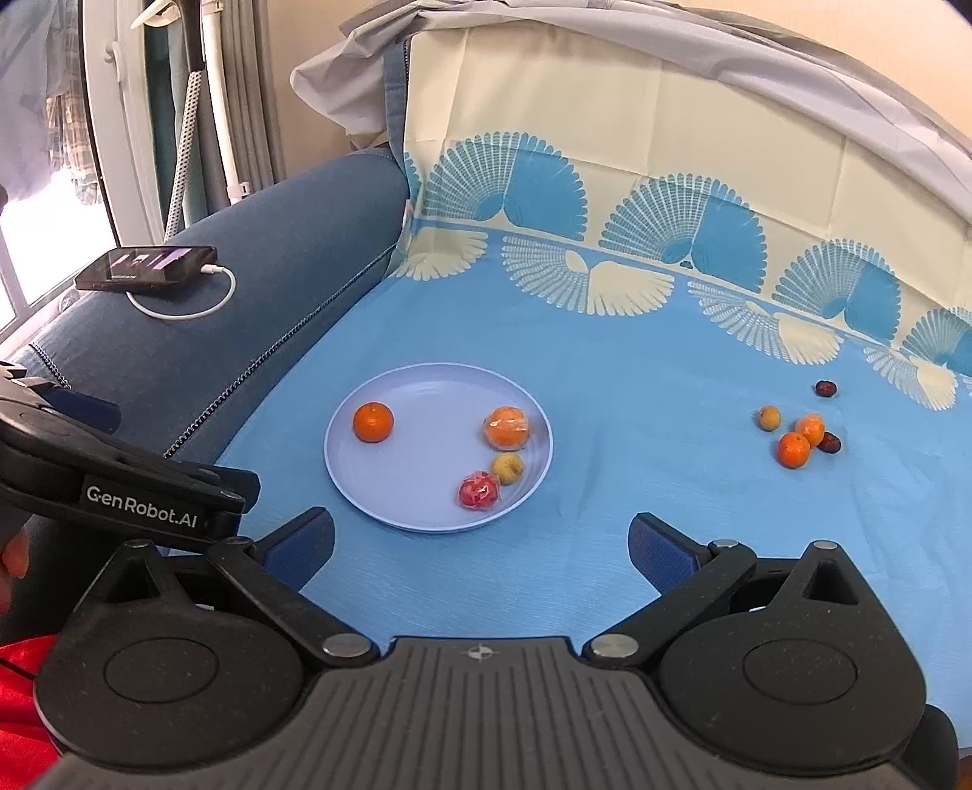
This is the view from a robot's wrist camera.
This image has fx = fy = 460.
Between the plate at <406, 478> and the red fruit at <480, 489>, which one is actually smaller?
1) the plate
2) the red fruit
2)
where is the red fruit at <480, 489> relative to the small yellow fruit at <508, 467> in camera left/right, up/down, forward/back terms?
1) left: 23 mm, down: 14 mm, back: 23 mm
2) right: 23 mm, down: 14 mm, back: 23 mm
1)
